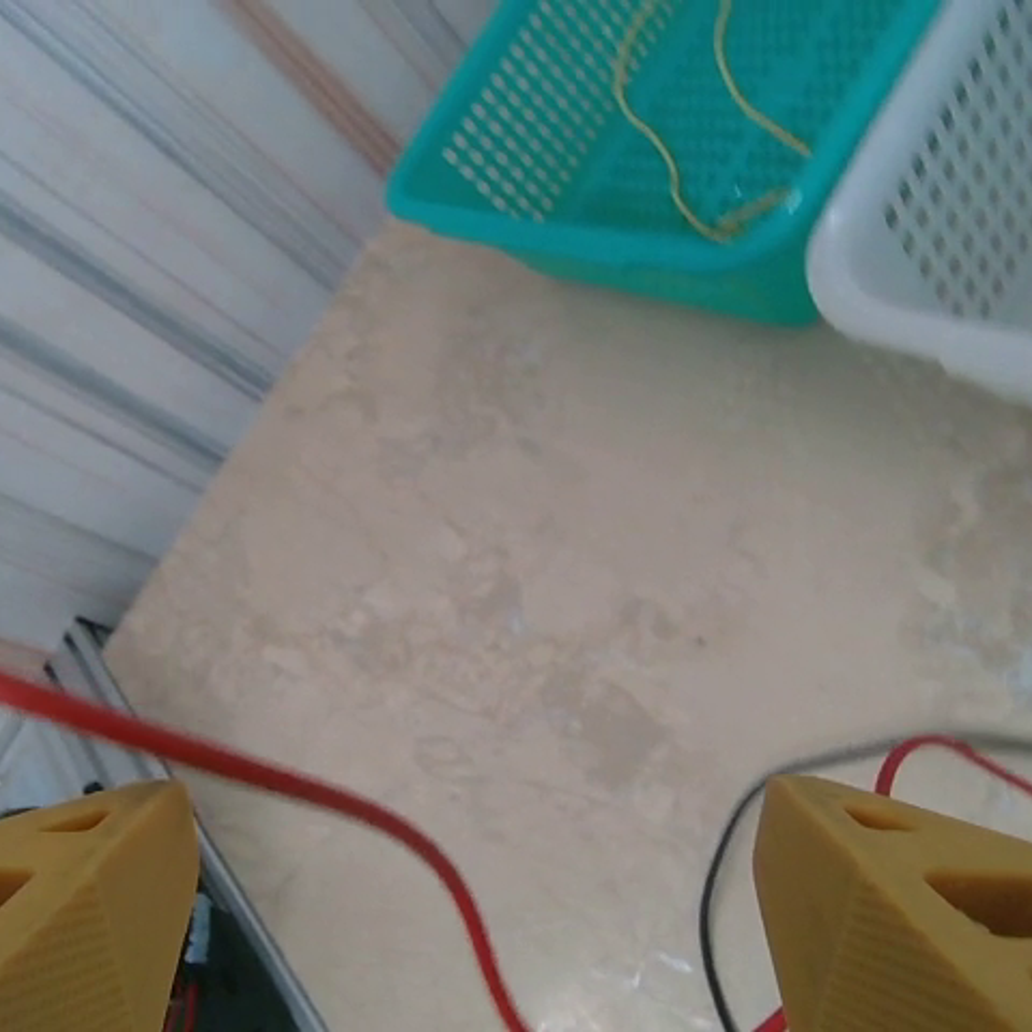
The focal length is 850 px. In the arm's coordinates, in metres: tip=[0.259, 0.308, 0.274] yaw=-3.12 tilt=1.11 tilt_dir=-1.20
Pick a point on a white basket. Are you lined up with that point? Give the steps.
White basket: pixel (957, 256)
Going straight down, the gripper lands at: (936, 945)
Error right in the picture ≈ 0.076 m
Error up in the picture ≈ 0.227 m
Picture right, in the arm's axes = (cos(yaw), sin(yaw)) = (cos(-3.12), sin(-3.12)) = (-1.000, -0.022)
Picture up, in the arm's axes = (-sin(yaw), cos(yaw)) = (0.022, -1.000)
Move = error right * picture right + error up * picture up = 0.076 * (-1.000, -0.022) + 0.227 * (0.022, -1.000) = (-0.071, -0.229) m
Target = tip + move = (0.259, 0.308) + (-0.071, -0.229) = (0.188, 0.079) m
Distance to move = sqrt((-0.071)^2 + (-0.229)^2) = 0.240 m
Lined up (within 0.02 m)? 0.240 >= 0.02, so no
